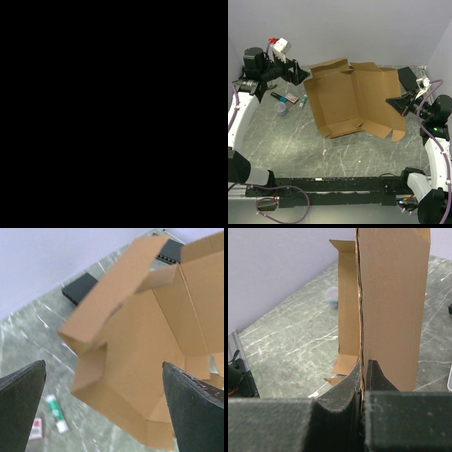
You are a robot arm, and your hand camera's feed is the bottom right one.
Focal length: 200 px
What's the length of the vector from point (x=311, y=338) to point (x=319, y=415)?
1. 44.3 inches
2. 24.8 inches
2
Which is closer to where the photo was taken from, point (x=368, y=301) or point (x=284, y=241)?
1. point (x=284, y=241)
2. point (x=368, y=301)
2
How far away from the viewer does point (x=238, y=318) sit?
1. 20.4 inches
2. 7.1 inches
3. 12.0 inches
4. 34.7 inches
4
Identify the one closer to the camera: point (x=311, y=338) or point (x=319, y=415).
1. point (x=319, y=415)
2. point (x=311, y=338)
1
